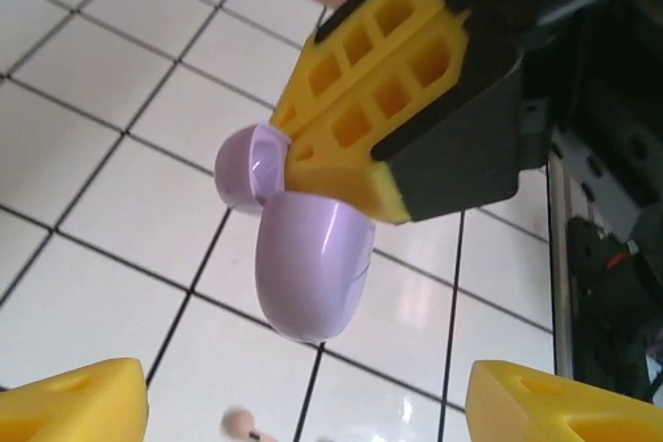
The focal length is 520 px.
Q1. In gripper-forward terms, how far away is the lilac round case at pixel (316, 238) from the tips in m?
A1. Estimated 0.027 m.

Q2. does the gripper's pointing line pass within 0.034 m of the lilac round case at pixel (316, 238)
True or false?
A2. true

